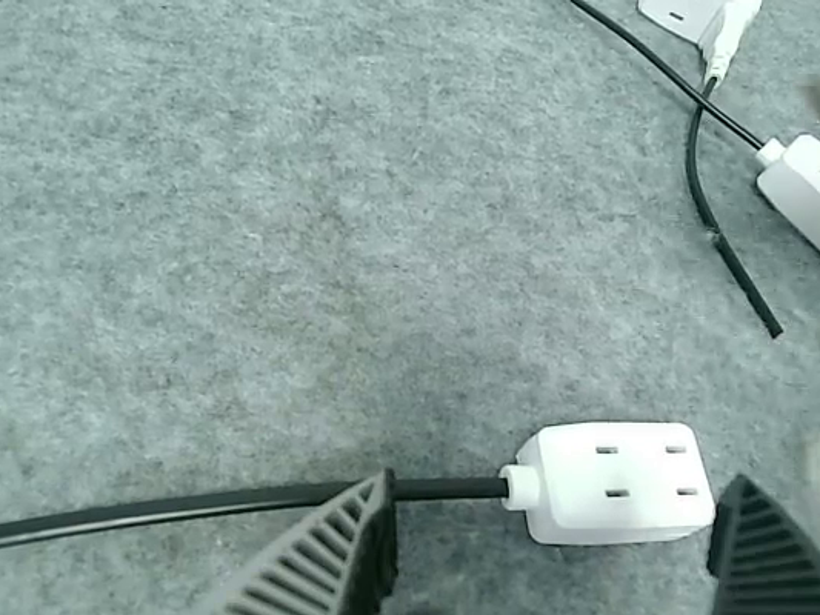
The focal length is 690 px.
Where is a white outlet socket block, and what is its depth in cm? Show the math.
Pixel: (590, 483)
Edge pixels: (603, 423), (610, 543)
Size in pixels = √((610 - 603)² + (543 - 423)²) = 120 px
True size ≈ 3.1 cm
Distance = focal length · true size / size in pixels = 690 · 3.1 / 120 = 17.8 cm
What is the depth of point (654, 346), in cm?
22.9
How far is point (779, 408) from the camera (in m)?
0.234
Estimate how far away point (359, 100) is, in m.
0.243
